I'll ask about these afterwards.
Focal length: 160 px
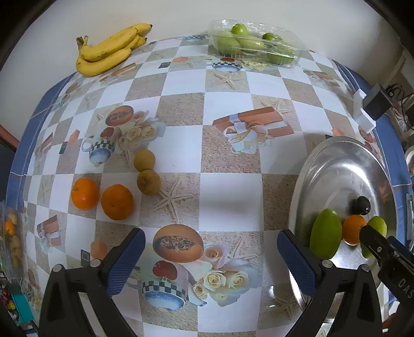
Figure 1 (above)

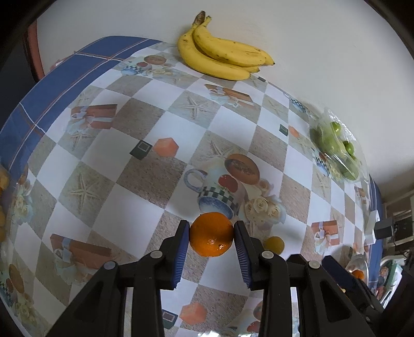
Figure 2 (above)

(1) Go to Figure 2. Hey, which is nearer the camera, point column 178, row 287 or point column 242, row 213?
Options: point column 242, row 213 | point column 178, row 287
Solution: point column 178, row 287
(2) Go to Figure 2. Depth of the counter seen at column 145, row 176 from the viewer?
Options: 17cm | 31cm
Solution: 17cm
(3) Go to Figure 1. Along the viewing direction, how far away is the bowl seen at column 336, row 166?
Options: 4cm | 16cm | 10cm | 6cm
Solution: 16cm
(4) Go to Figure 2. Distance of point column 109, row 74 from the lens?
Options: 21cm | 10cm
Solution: 21cm
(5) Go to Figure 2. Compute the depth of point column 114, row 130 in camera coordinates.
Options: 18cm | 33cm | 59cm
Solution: 18cm
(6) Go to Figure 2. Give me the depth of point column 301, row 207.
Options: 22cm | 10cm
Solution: 22cm
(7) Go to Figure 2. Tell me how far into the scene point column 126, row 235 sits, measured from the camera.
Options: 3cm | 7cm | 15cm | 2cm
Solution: 15cm
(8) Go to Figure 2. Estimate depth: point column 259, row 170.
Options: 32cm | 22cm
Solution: 22cm
